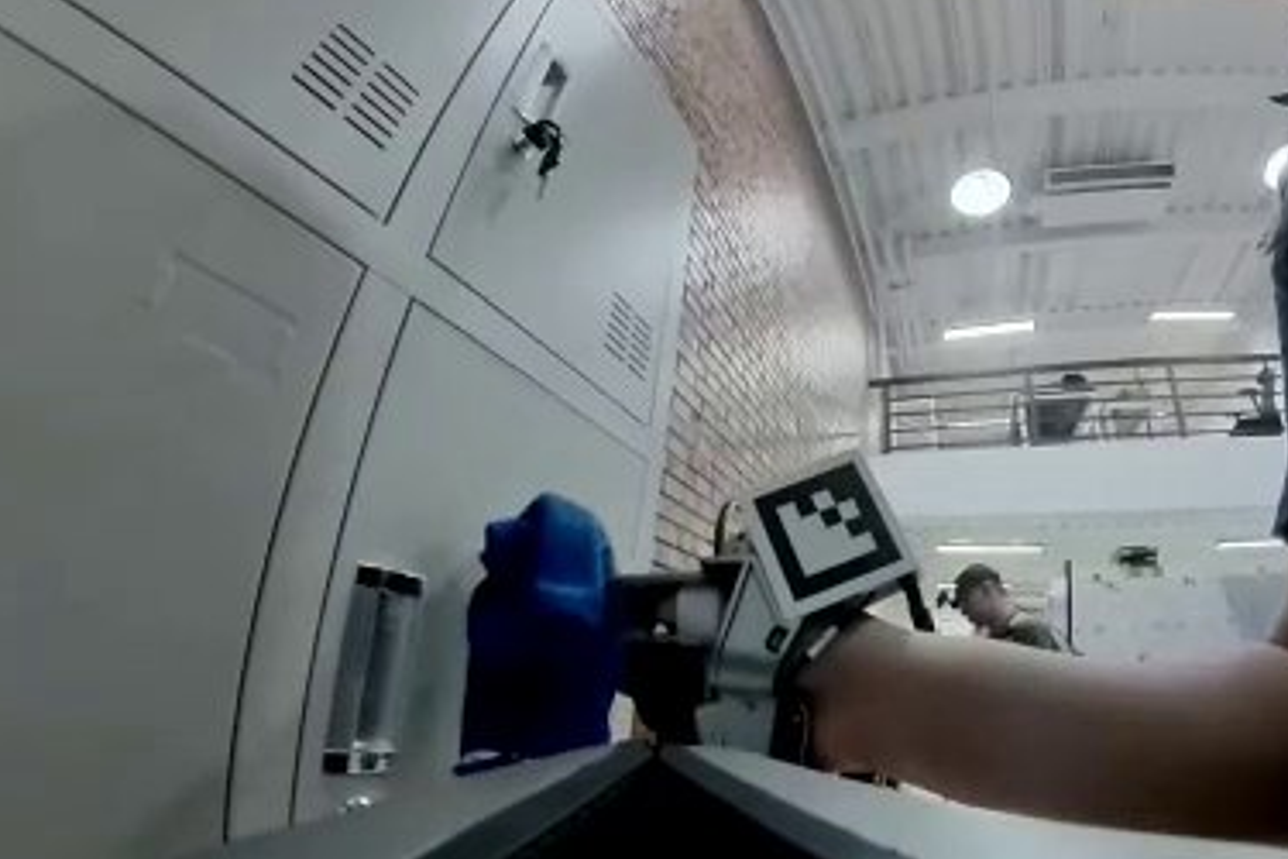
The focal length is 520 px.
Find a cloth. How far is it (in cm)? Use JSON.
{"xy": [547, 630], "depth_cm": 23.6}
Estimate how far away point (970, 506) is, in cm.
462.3
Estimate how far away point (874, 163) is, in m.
4.019
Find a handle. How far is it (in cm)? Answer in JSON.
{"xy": [372, 668], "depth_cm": 23.4}
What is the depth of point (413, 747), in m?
0.249
